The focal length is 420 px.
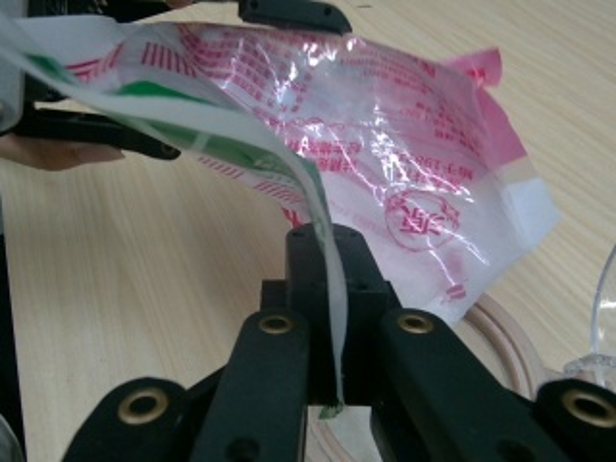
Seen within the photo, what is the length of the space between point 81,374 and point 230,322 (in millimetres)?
84

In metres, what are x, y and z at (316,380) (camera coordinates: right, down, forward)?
(0.002, 0.029, 0.080)

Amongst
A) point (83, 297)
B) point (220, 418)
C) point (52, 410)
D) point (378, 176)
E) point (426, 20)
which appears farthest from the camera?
point (426, 20)

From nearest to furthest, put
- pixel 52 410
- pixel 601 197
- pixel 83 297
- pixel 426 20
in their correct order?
pixel 52 410, pixel 83 297, pixel 601 197, pixel 426 20

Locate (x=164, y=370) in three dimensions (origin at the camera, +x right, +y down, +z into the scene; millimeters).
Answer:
(-78, 76, 222)

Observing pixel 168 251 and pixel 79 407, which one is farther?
pixel 168 251

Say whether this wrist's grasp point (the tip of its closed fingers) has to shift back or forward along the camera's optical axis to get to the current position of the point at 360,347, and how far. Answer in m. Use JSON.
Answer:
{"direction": "back", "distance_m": 0.032}

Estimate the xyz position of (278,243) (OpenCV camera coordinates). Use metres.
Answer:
(-0.020, 0.008, 0.270)

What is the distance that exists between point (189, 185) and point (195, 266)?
0.070 m

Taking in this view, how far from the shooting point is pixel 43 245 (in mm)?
270

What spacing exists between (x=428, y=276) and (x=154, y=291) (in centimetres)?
17.2

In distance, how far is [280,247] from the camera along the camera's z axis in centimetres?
26.7

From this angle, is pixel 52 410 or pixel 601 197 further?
pixel 601 197

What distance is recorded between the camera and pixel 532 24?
1.368ft

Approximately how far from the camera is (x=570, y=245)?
10.46 inches

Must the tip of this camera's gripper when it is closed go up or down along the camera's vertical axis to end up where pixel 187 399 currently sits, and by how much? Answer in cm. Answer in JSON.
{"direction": "down", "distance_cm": 1.8}

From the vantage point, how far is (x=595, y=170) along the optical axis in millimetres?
302

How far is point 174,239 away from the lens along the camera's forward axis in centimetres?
27.2

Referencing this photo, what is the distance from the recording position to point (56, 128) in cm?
13.7

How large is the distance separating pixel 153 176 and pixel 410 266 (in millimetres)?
228

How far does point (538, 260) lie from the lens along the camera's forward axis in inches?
10.21

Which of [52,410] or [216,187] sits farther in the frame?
[216,187]

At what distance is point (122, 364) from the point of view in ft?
0.732

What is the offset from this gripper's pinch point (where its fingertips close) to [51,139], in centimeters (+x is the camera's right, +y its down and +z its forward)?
(-9.3, -3.9, 2.9)

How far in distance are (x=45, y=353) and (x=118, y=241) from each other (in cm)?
8.0

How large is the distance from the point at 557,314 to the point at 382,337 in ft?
0.687

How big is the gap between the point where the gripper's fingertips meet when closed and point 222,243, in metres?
0.168
